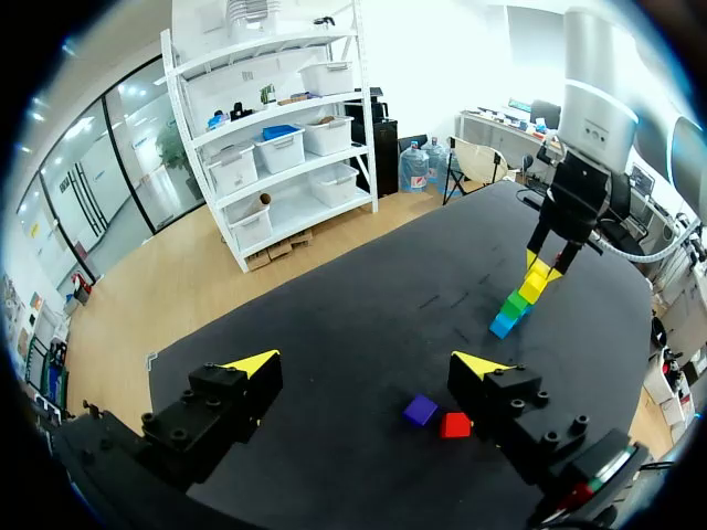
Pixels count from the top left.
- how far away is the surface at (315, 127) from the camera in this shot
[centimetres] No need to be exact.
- 121 cm
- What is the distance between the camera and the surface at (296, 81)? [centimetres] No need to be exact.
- 123 cm
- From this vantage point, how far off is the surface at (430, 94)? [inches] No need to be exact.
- 74 in
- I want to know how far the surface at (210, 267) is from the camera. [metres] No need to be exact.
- 1.57 m
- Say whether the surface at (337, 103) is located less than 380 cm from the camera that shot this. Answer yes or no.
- yes
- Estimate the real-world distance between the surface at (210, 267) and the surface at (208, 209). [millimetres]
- 1233 mm
